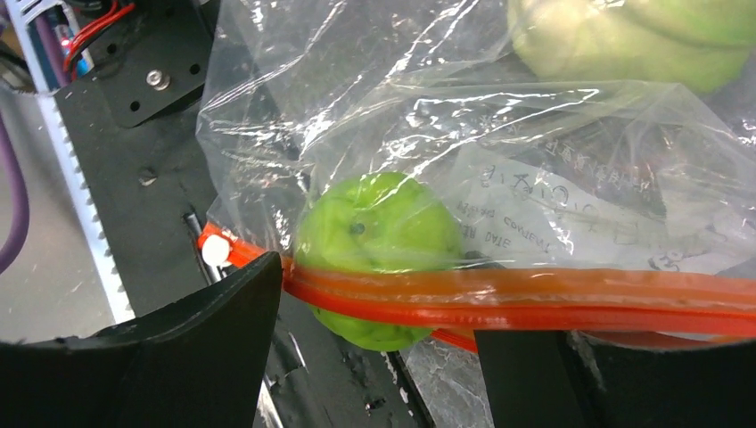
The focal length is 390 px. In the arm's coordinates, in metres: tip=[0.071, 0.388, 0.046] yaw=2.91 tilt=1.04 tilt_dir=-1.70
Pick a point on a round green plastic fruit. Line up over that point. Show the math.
Round green plastic fruit: pixel (379, 226)
Going straight down, the gripper lands at: (372, 258)
Gap right in the picture: about 0.006 m
Gap up in the picture: about 0.011 m
Picture right, in the arm's axes = (cos(yaw), sin(yaw)) = (cos(2.91), sin(2.91)) = (-0.973, 0.230)
Picture up, in the arm's axes = (-sin(yaw), cos(yaw)) = (-0.230, -0.973)
Move = gap right * picture right + gap up * picture up = 0.006 * (-0.973, 0.230) + 0.011 * (-0.230, -0.973) = (-0.008, -0.009) m
Goal = tip + move = (0.071, 0.388) + (-0.008, -0.009) = (0.063, 0.379) m
Length of the move = sqrt((-0.008)^2 + (-0.009)^2) = 0.012 m
Lined up to begin with (within 0.02 m)? 0.012 < 0.02, so yes
